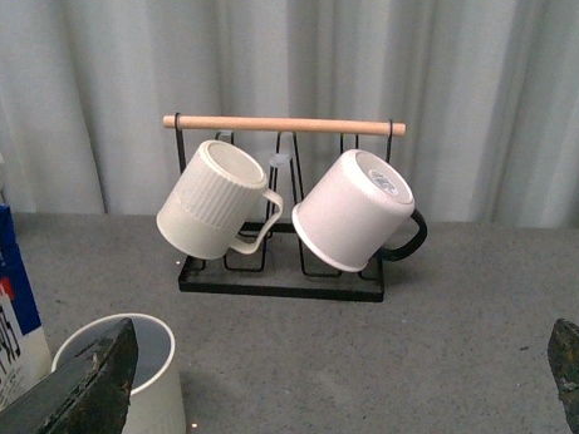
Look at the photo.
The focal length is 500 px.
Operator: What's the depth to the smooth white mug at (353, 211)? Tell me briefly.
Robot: Its depth is about 45.2 cm.
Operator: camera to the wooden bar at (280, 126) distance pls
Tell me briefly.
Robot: Depth: 51.5 cm.
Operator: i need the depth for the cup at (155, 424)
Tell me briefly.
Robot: The depth is 33.9 cm.
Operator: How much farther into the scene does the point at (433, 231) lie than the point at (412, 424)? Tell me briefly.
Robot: Looks like 26.6 cm.
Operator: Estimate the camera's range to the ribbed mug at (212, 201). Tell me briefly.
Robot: That's 46.9 cm.
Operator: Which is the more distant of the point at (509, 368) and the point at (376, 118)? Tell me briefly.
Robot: My answer is the point at (376, 118).
